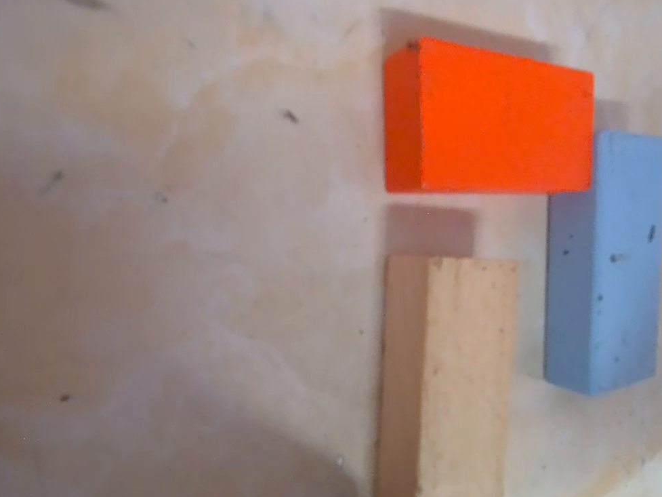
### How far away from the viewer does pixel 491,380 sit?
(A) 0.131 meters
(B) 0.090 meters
(B) 0.090 meters

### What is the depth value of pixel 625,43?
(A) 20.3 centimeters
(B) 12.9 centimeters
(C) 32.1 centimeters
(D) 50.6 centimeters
(B) 12.9 centimeters

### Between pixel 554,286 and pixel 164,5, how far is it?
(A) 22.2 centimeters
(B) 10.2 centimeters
(B) 10.2 centimeters

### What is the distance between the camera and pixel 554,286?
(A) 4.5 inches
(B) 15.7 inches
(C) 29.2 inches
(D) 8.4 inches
(A) 4.5 inches

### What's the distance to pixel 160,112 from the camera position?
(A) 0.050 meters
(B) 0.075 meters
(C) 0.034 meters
(B) 0.075 meters

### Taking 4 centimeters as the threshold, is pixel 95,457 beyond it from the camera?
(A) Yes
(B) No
(A) Yes

